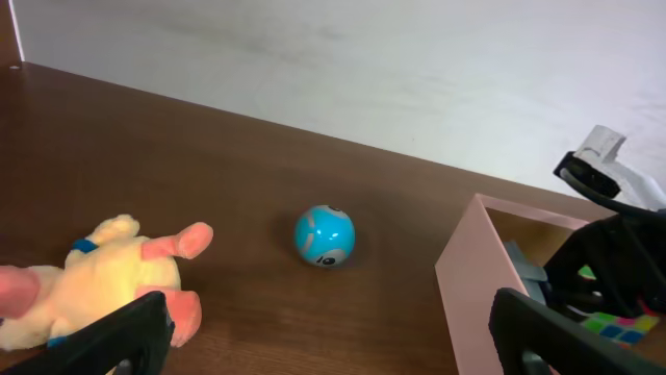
### Sorting items by how far they are from the camera, farthest first, does the blue ball come after the plush?
no

### Which side of the plush do I nudge, left or right, so it ends up closer to the middle of the image?
left

### Suppose the plush slid a tiny bit left within the picture. Would its on-screen distance from the blue ball grow?
yes

